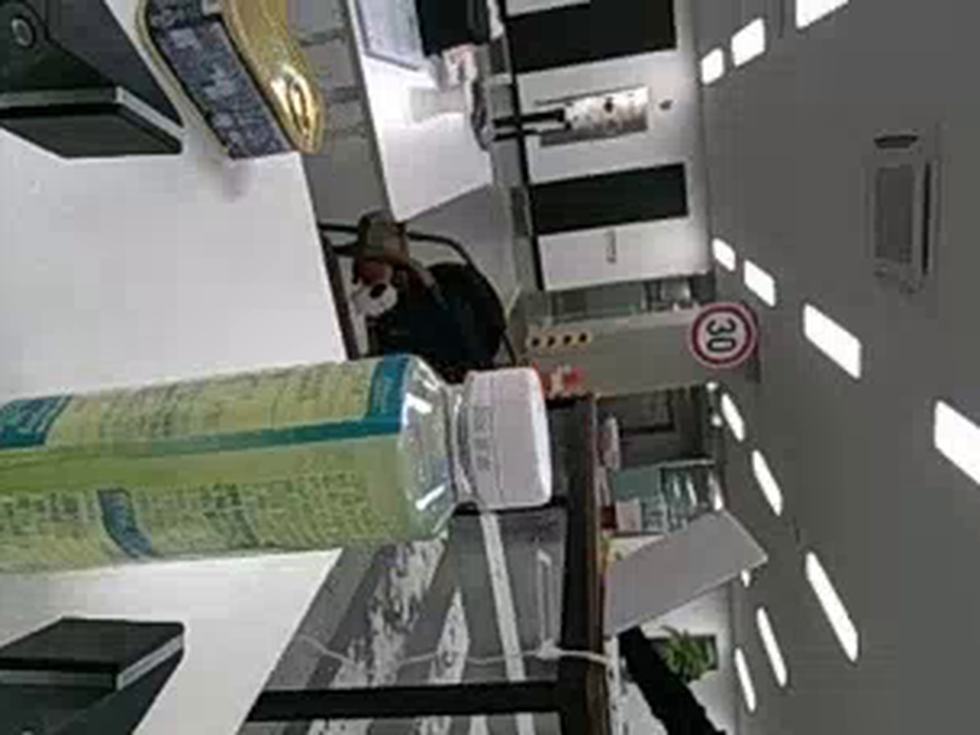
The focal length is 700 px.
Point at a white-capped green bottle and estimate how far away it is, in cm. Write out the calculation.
Position in the image: (172, 469)
Opposite edges: (230, 380), (246, 553)
Apparent span = √((246 - 230)² + (553 - 380)²) = 174 px
Physical span ≈ 4.9 cm
Distance from the camera = focal length · physical span / apparent span = 700 · 4.9 / 174 = 19.7 cm
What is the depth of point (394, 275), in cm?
167.3
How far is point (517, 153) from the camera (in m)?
7.620
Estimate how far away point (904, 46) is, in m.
3.522
